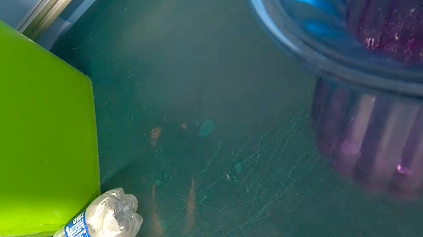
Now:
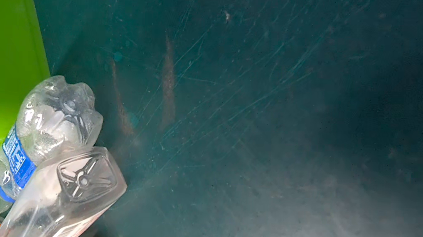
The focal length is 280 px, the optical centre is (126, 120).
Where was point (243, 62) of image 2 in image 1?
[235, 202]
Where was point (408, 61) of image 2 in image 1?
[309, 217]
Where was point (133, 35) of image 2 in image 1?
[170, 172]
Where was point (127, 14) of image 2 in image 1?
[167, 159]
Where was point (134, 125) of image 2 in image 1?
[163, 229]
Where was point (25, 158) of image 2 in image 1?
out of view
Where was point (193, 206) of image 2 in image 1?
out of view
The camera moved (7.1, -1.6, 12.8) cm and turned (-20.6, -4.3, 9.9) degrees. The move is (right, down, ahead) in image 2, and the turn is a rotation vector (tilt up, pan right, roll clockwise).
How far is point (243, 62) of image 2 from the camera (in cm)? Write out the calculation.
In image 1: (235, 202)
Lens distortion: small, but non-square pixels can throw off triangulation
Depth ~ 14.9 cm
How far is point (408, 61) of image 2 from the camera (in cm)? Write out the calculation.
In image 1: (309, 217)
Lens distortion: small, but non-square pixels can throw off triangulation
Depth ~ 10.7 cm
